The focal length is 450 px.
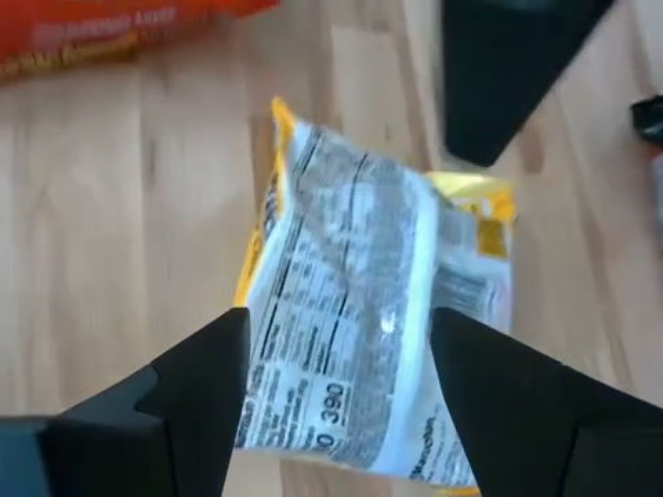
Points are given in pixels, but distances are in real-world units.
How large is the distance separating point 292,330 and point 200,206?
0.216 ft

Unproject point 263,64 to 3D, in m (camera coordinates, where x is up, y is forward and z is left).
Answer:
(0.083, 0.200, 0.031)

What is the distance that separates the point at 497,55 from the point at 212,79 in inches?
5.10

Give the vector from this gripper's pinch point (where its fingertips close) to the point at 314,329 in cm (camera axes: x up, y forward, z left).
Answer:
(-0.7, 3.8, 1.0)

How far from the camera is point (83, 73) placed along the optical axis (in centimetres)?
17.0

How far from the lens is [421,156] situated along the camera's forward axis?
0.220 m

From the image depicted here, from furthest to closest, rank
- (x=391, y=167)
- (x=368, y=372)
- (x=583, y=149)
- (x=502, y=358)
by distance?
1. (x=583, y=149)
2. (x=391, y=167)
3. (x=368, y=372)
4. (x=502, y=358)

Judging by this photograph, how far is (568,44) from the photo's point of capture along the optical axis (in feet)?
0.313

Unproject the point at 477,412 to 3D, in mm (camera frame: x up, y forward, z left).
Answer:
(-31, 86, -28)

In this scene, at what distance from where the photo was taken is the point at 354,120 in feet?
0.690

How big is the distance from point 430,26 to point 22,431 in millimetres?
258

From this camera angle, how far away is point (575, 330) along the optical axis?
22.9 cm

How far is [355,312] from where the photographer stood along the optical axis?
0.155 m

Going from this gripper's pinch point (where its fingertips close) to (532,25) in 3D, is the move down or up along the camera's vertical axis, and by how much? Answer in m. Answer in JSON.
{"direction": "up", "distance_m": 0.065}

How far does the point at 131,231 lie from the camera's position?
0.536ft

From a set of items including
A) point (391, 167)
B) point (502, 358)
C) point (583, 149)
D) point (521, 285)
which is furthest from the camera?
point (583, 149)

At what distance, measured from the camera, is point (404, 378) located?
0.152m

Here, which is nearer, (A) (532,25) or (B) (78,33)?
(A) (532,25)

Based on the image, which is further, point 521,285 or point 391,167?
point 521,285

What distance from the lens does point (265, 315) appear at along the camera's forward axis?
14.2 centimetres

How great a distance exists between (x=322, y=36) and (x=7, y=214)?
156 mm

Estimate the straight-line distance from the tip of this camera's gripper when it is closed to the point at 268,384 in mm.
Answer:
45

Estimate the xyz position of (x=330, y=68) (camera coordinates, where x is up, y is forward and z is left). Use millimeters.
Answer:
(85, 212, 1)

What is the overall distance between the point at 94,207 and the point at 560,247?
0.723 feet

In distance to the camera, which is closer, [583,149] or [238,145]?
[238,145]

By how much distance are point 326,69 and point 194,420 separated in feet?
0.603

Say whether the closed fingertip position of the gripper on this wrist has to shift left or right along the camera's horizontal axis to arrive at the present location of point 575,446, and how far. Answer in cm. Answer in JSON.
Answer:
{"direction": "right", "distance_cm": 2.9}
